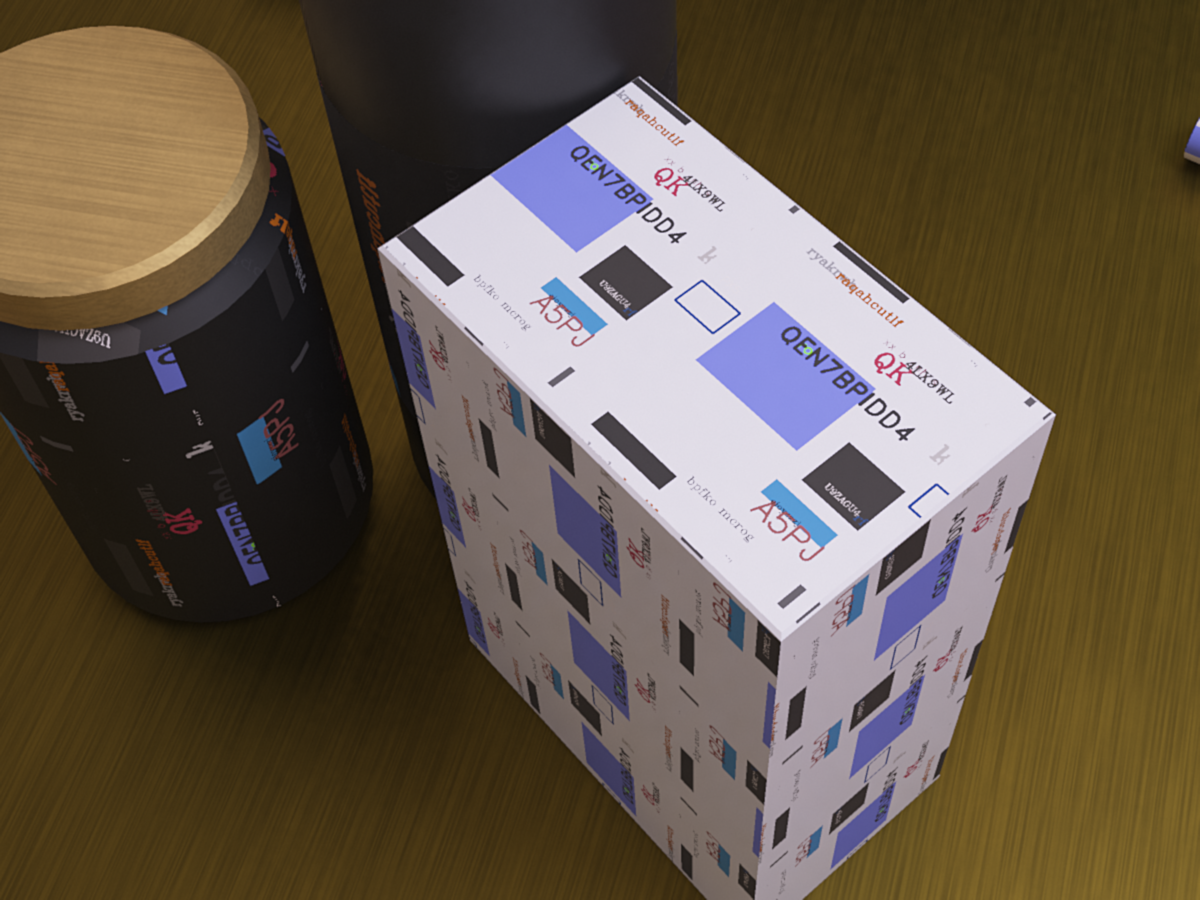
Input: Please report how much more distance separates the camera from the jar at pixel 170,328 than from the spot at 787,416.
Output: 2.5 inches.
Input: Please report how much more distance separates the camera from the spot at 494,537 than from the box at pixel 709,488.
Output: 3.4 inches.
Input: Please report how much more distance separates the camera from the spot at 469,578 than from the spot at 27,221.
Output: 2.5 inches.
Input: Estimate the distance between the camera and the spot at 423,337.
Output: 12.9 inches.
Input: What's the distance from my viewpoint to the spot at 123,374?
Output: 14.2 inches.
